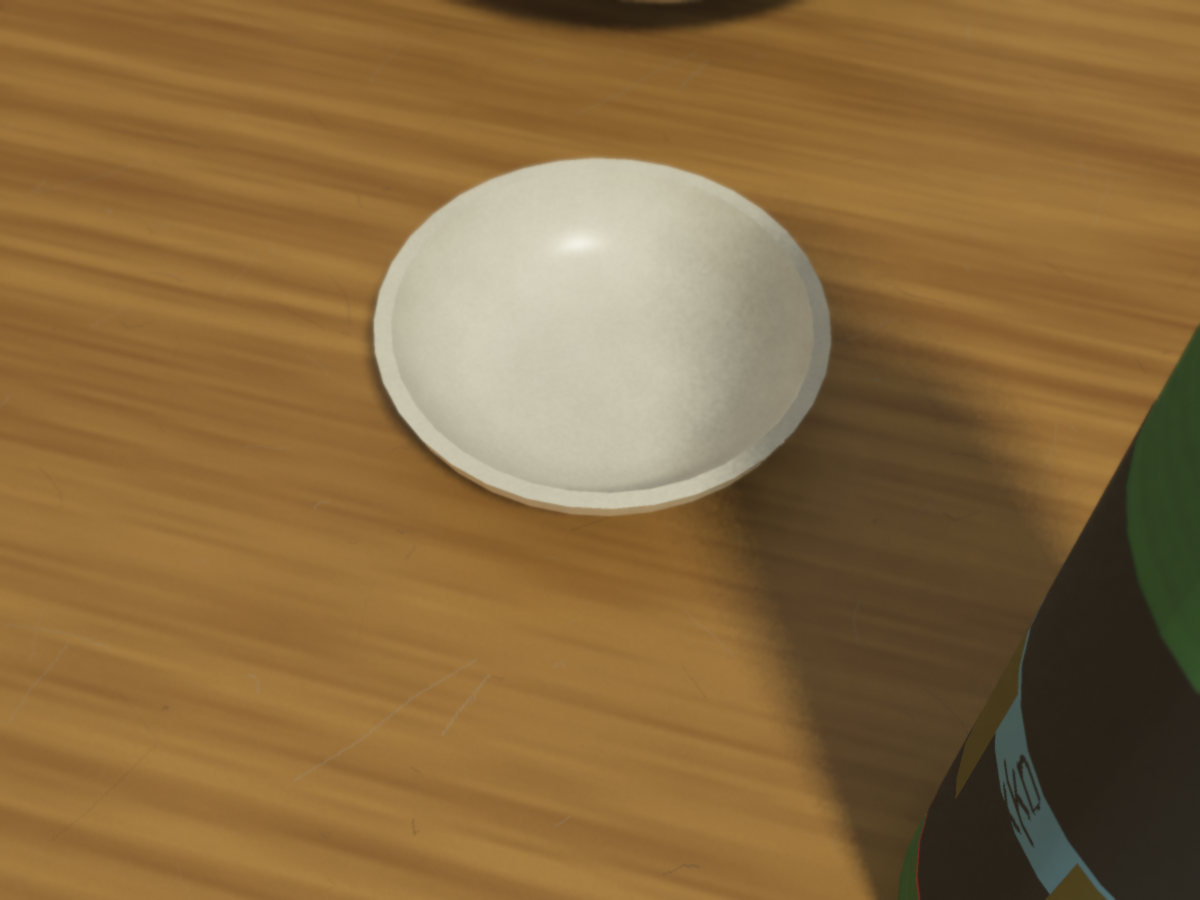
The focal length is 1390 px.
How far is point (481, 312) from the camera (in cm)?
26.2
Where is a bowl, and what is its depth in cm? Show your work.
Pixel: (602, 336)
Opposite edges: (374, 337), (830, 337)
Apparent size = 830 - 374 = 456 px
Physical size ≈ 7.9 cm
Distance from the camera = focal length * physical size / apparent size = 1390 * 7.9 / 456 = 24.1 cm
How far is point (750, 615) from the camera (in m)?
0.232
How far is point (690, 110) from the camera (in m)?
0.304
